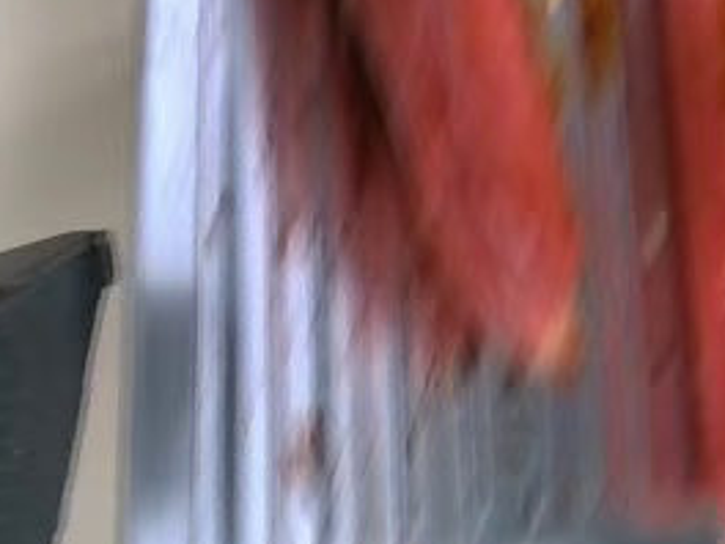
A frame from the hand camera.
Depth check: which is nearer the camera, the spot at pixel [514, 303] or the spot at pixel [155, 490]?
The spot at pixel [155, 490]
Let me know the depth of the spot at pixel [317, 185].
12.7 cm
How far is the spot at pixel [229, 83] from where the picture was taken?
11.9 cm
